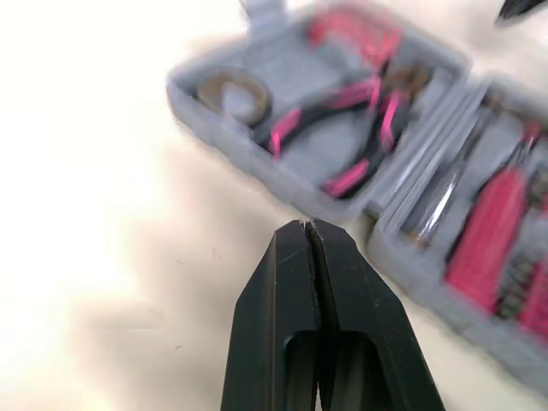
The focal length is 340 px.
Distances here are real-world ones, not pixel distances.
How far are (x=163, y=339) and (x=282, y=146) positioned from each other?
0.103 m

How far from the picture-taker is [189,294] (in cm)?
13.0

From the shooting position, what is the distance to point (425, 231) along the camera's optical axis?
16.1cm

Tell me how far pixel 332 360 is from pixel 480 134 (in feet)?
0.673

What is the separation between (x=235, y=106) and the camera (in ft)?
0.587

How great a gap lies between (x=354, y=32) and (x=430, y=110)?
0.271 feet

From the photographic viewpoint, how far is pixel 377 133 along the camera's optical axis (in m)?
0.190

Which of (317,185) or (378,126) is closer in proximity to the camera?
(317,185)

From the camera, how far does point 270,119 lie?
18.2 cm

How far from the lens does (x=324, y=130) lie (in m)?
0.184

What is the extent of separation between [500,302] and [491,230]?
35 mm

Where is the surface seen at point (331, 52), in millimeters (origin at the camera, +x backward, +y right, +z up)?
(-229, 37, 104)

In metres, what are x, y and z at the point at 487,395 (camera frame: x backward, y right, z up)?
(-0.136, 0.085, -0.077)

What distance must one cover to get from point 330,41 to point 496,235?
0.163m

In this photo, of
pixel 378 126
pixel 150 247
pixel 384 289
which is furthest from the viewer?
pixel 378 126

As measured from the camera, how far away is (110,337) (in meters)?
0.115

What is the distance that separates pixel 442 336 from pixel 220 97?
15.7 centimetres

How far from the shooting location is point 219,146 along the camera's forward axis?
0.568ft

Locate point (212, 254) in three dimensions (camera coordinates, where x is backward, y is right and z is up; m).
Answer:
(-0.141, -0.027, -0.020)

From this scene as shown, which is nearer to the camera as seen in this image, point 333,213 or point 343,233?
point 343,233

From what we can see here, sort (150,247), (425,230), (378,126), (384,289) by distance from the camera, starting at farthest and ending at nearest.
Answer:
(378,126), (425,230), (150,247), (384,289)

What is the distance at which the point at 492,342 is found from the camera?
14.3 cm

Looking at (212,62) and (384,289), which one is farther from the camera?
(212,62)
